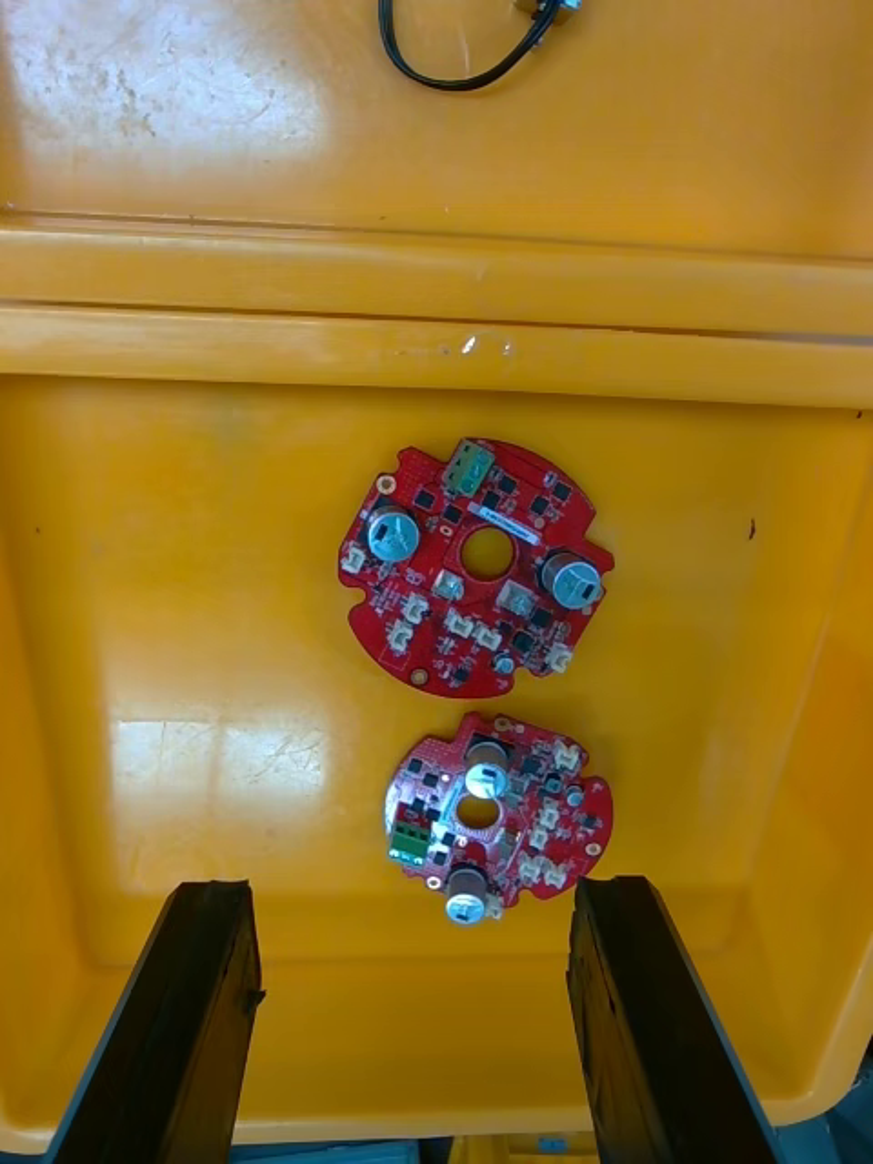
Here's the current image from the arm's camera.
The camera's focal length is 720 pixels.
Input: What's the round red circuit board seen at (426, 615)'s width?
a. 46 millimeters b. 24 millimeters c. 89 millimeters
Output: c
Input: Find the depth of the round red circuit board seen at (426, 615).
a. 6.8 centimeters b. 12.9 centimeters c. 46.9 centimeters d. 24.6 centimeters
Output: d
